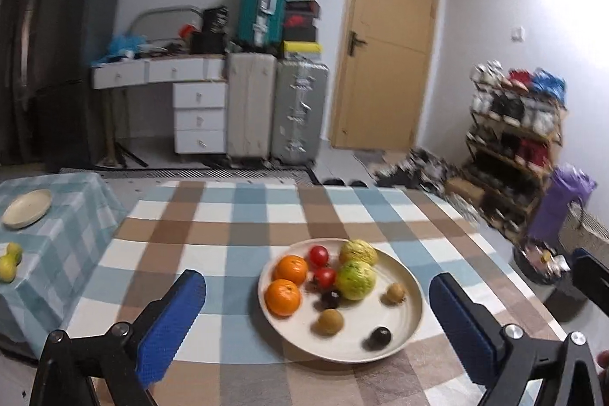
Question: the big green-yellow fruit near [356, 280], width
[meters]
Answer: Around 0.046 meters.

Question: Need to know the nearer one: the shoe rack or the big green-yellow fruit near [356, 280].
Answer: The big green-yellow fruit.

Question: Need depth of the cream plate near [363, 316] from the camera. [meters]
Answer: Around 0.294 meters.

